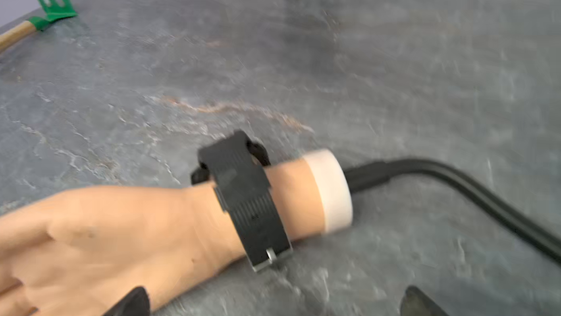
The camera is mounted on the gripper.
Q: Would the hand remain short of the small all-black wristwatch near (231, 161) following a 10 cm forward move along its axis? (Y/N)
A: N
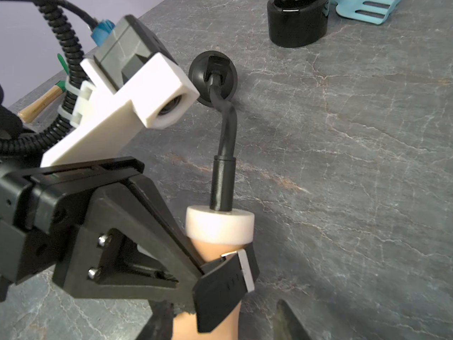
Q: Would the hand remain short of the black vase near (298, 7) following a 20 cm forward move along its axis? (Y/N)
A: Y
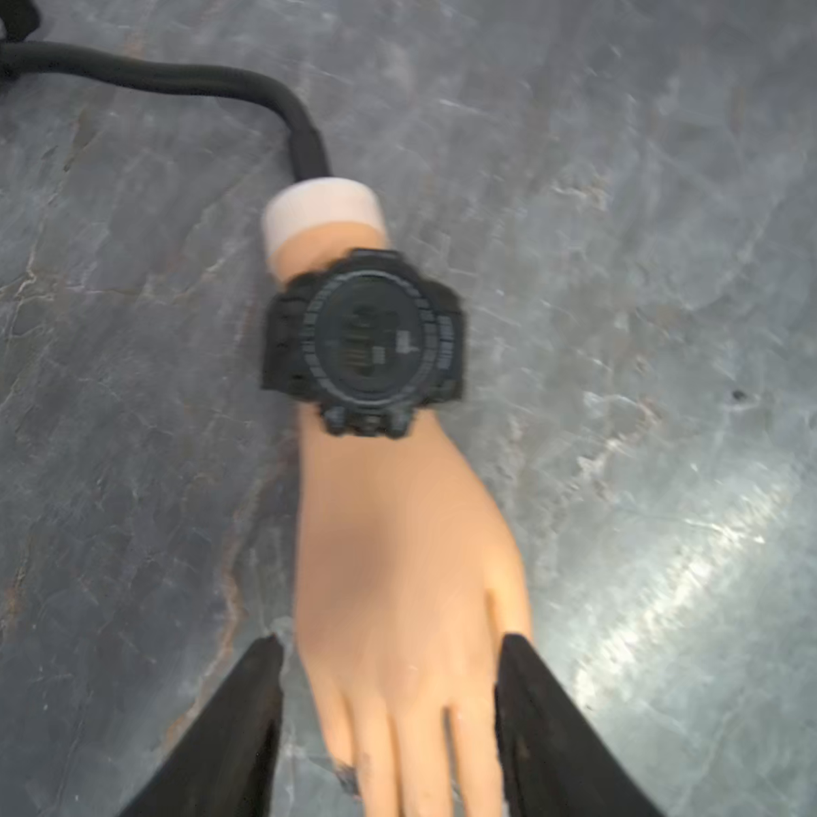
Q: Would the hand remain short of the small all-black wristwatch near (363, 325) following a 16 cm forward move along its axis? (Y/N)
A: N
